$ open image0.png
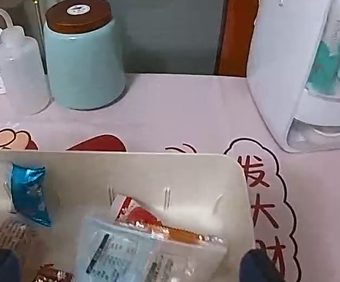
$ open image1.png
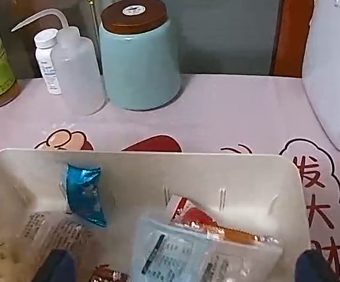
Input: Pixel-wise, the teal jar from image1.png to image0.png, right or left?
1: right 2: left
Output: 2
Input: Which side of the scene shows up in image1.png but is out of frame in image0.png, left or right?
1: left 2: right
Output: 1
